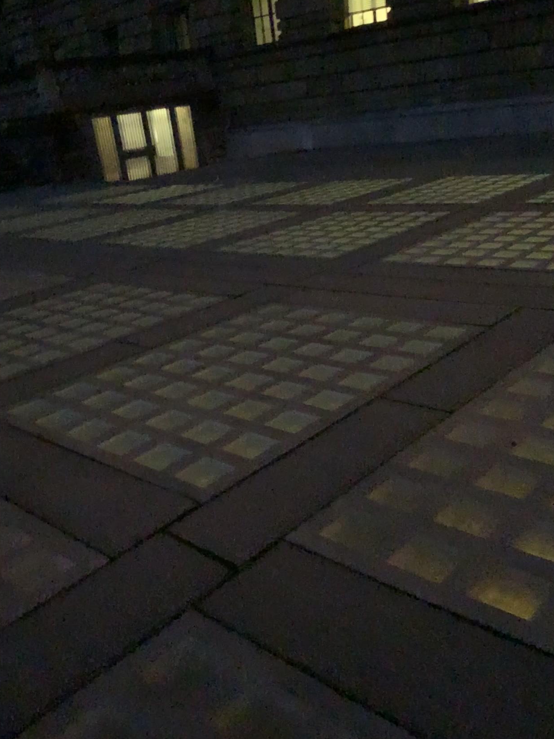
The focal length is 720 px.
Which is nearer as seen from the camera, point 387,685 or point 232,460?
point 387,685

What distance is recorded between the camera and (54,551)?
2436mm

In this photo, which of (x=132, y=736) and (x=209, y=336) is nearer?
(x=132, y=736)

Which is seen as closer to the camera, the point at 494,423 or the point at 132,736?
the point at 132,736

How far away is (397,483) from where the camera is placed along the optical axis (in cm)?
261

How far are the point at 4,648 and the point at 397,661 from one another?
3.56 ft

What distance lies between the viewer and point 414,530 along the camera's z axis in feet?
7.61

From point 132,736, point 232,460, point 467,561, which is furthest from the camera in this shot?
point 232,460

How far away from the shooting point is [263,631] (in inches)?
76.6

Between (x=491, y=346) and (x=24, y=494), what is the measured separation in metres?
2.42

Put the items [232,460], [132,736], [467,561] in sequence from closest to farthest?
[132,736]
[467,561]
[232,460]

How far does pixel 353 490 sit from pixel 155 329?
256 centimetres

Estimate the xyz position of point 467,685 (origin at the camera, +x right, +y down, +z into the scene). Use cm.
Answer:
(45, 74, 168)

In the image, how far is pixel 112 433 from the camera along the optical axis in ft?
10.9

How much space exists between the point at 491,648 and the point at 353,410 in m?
1.56

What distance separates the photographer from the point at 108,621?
6.73ft

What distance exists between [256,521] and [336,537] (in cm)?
31

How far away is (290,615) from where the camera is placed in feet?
6.56

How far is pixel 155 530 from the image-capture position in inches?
97.8

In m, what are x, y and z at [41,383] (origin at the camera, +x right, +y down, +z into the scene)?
(-1.35, 0.08, 4.09)

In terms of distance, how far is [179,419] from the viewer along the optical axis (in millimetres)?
3390

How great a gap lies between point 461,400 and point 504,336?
2.85ft

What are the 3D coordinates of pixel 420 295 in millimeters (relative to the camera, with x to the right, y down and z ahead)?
(965, -494, 4807)
